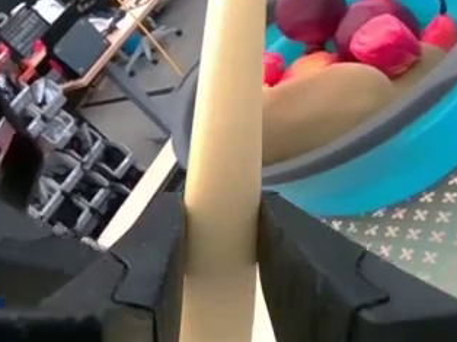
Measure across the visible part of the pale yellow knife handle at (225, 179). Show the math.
Real size: about 1.5 cm
Opposite edges: (187, 177), (260, 181)
Size in pixels = sqrt((260 - 187)^2 + (181 - 177)^2) = 73 px
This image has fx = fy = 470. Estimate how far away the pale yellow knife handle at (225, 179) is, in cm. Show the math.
Distance from the camera = focal length * real size / size in pixels = 470 * 1.5 / 73 = 9.7 cm
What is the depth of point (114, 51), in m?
2.319
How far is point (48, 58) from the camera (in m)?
2.375
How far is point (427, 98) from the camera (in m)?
0.175
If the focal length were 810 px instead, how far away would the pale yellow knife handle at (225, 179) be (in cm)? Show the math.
Distance from the camera = focal length * real size / size in pixels = 810 * 1.5 / 73 = 16.6 cm
